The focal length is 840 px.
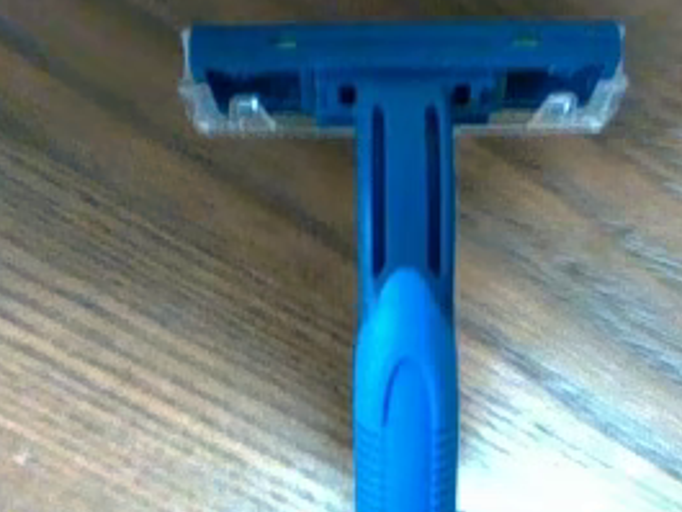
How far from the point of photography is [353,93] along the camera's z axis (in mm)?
86

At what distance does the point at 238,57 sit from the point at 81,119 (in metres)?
0.026

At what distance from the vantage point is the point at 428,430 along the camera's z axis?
0.255 feet

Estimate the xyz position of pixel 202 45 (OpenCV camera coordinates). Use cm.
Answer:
(-1.4, -2.1, 8.6)

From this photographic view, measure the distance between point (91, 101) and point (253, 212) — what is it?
2.3 cm

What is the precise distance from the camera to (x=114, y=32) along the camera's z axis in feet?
0.319

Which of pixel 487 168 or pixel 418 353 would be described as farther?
pixel 487 168

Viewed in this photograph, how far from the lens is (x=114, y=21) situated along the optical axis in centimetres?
9.7

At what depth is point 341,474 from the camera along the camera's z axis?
0.109 metres

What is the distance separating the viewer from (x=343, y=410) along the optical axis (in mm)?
107

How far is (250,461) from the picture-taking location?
0.359 feet

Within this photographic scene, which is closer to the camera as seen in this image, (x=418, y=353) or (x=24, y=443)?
(x=418, y=353)

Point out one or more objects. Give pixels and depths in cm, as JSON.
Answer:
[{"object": "blue razor", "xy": [405, 297], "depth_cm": 7.8}]

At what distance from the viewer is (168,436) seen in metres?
0.109

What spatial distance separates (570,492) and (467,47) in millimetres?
60

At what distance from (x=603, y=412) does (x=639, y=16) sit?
4.9 centimetres

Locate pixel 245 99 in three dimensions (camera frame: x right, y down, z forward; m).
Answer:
(-0.010, -0.017, 0.089)

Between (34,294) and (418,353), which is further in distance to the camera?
(34,294)
